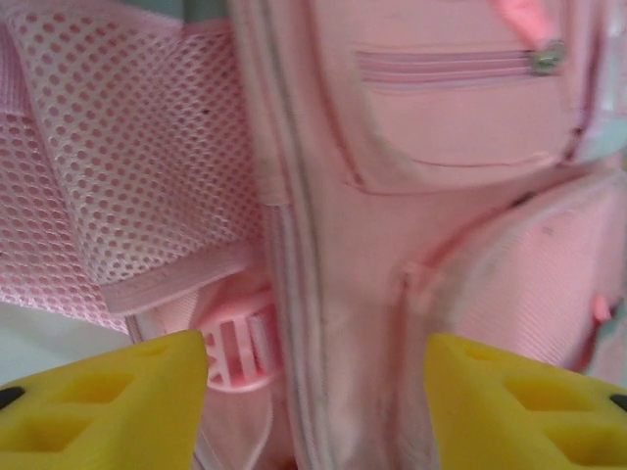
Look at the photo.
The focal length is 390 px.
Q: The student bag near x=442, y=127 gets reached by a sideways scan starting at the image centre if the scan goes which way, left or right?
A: right
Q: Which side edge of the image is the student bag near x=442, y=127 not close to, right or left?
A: left
